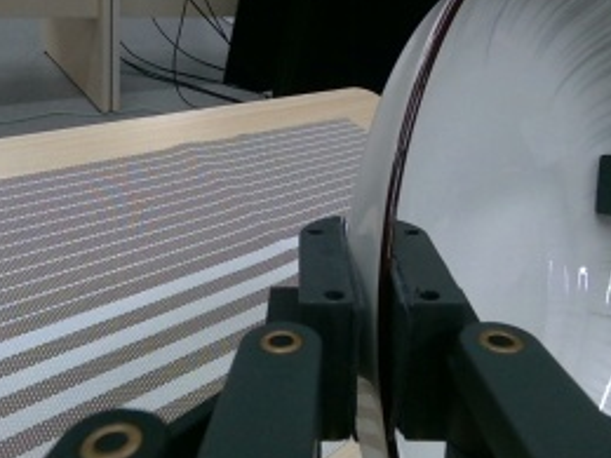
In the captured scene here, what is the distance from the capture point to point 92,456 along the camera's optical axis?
5.5 centimetres

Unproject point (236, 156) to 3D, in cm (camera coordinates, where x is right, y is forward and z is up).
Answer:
(-6.6, 48.9, 6.9)

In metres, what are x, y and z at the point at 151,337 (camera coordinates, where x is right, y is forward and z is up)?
(-0.092, 0.307, -0.065)

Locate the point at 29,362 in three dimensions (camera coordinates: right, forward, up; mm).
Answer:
(-148, 277, -72)

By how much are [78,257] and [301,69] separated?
1350mm

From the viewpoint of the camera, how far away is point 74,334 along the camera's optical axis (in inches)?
11.66

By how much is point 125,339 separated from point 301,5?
137.2cm

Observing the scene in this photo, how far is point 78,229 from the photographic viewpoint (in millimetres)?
365

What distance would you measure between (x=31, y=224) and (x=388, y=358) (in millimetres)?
345

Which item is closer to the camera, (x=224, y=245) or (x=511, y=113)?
(x=511, y=113)

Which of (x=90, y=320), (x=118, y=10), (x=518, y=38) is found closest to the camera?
(x=518, y=38)

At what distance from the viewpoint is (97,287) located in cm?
32.7

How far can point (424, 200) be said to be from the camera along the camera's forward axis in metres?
0.151

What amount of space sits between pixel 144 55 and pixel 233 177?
1932 millimetres

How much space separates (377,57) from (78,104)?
1.066 m

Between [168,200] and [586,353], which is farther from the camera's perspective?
[168,200]

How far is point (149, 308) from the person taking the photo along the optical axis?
32.2 centimetres

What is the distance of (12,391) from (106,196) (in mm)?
176

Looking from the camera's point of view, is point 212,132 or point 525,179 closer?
point 525,179

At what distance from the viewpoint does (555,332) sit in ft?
0.634

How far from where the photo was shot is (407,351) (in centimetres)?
7.6

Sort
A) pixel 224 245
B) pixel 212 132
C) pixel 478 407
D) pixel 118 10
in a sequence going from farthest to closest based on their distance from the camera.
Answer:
pixel 118 10 > pixel 212 132 > pixel 224 245 > pixel 478 407

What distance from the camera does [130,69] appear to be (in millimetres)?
2076
